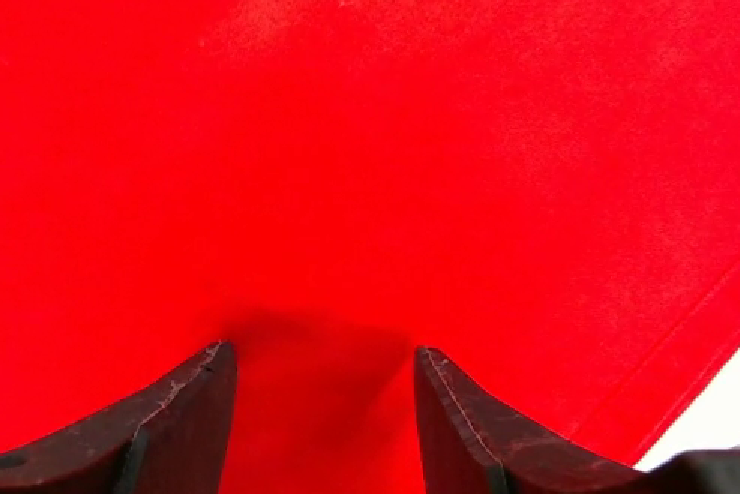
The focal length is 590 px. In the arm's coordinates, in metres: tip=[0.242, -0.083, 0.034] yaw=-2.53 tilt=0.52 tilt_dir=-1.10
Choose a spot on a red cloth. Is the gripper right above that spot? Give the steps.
Red cloth: at (532, 153)
Spot straight below the gripper: (318, 321)
Offset right in the picture ≈ 0.059 m
Offset up in the picture ≈ 0.047 m
Picture right, in the arm's axes = (cos(yaw), sin(yaw)) = (cos(-2.53), sin(-2.53)) = (-0.819, -0.574)
Picture up, in the arm's axes = (-sin(yaw), cos(yaw)) = (0.574, -0.819)
Move = offset right * picture right + offset up * picture up = 0.059 * (-0.819, -0.574) + 0.047 * (0.574, -0.819) = (-0.021, -0.072) m
Target = tip + move = (0.242, -0.083) + (-0.021, -0.072) = (0.221, -0.155) m
Length of the move = sqrt((-0.021)^2 + (-0.072)^2) = 0.075 m
Lined up (within 0.02 m)? 0.075 >= 0.02, so no
